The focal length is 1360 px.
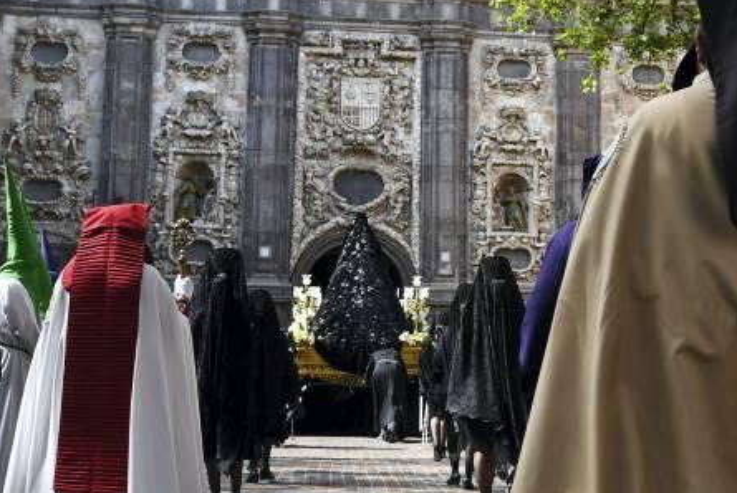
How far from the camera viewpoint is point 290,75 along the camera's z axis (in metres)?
34.8

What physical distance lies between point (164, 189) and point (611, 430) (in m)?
31.5

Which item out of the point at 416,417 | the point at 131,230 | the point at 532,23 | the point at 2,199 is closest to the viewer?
the point at 131,230

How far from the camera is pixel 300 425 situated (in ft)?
87.4

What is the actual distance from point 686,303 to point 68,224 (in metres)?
31.5

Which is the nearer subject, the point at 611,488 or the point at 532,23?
the point at 611,488

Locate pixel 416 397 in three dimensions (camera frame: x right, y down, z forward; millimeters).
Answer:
(919, 2900, 25962)

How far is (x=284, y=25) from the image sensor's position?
114ft

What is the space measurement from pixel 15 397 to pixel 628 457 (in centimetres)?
876

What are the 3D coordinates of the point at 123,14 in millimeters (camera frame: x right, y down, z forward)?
(-6177, -5863, 34332)

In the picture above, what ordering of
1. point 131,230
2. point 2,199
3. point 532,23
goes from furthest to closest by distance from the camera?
point 2,199 → point 532,23 → point 131,230

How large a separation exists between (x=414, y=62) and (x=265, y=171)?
4.90 m

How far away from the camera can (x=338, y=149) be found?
114ft

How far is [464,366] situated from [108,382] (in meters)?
5.44

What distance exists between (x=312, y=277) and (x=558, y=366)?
3190 cm

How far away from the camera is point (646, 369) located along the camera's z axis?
3258mm

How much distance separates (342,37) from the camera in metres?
35.4

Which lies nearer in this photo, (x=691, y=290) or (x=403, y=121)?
(x=691, y=290)

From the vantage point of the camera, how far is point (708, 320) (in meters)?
3.24

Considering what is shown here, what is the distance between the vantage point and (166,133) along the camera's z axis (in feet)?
112

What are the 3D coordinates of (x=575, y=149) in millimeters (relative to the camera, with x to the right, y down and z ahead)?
(5346, -2501, 35136)

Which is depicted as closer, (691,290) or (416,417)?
(691,290)

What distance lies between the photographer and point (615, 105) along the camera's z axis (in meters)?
35.5
